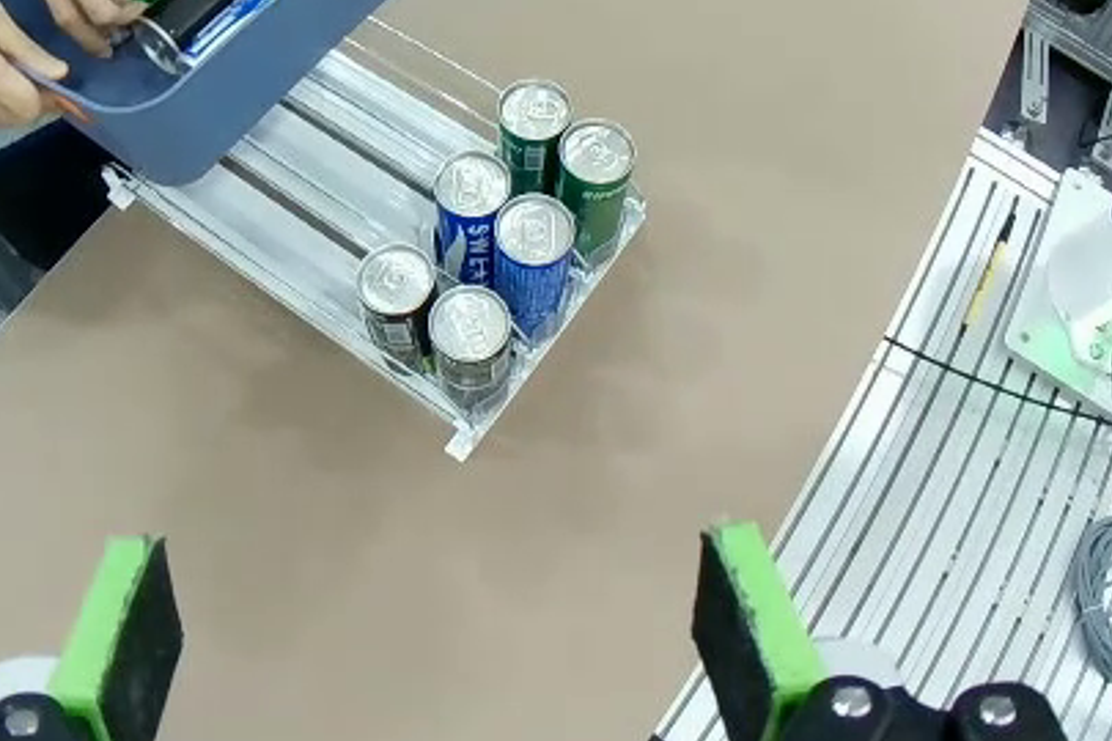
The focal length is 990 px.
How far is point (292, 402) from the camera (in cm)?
73.1
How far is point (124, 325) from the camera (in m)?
0.766
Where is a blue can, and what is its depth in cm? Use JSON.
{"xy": [534, 231], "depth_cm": 62.8}
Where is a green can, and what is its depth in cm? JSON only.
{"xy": [594, 157], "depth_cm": 65.2}
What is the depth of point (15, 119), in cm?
59.6
